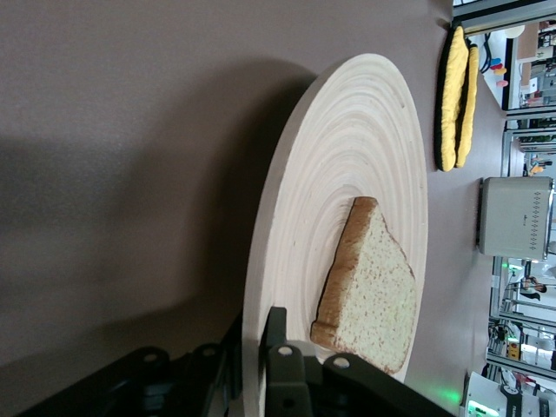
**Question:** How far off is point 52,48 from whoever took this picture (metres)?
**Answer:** Estimated at 0.114 metres.

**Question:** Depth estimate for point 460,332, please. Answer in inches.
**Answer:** Somewhere near 34.7 inches.

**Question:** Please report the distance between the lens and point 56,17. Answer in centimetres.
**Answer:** The depth is 11.4 centimetres.

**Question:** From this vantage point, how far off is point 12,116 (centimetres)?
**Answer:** 10.7 centimetres or so.

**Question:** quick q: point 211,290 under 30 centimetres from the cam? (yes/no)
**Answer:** Yes

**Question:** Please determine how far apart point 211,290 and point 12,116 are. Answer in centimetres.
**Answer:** Approximately 11.3 centimetres.

